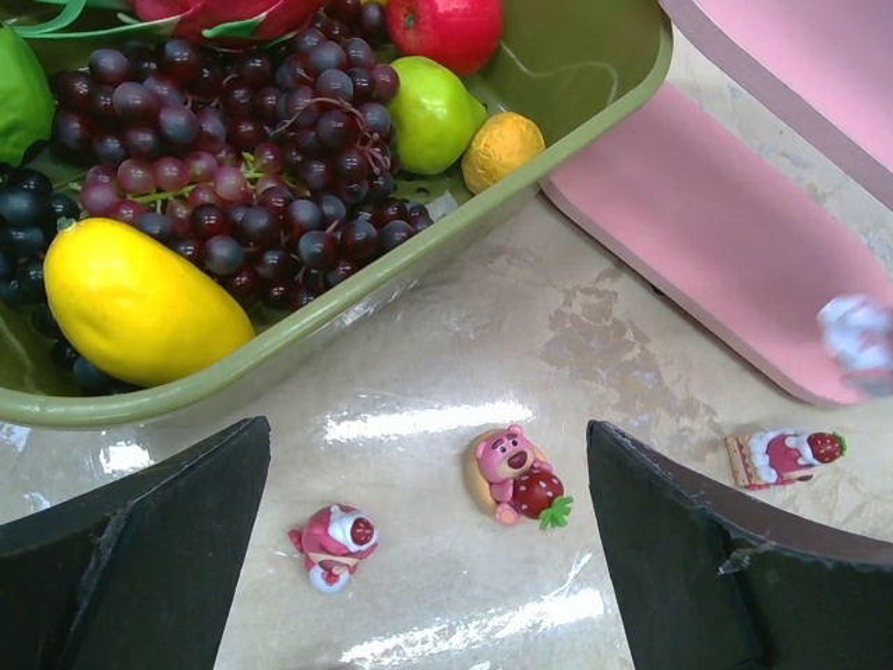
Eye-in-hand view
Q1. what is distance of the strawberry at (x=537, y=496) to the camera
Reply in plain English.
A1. 318mm from the camera.

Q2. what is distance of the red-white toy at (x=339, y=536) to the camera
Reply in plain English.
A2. 276mm from the camera.

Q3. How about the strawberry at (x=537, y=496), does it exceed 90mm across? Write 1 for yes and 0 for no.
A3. 0

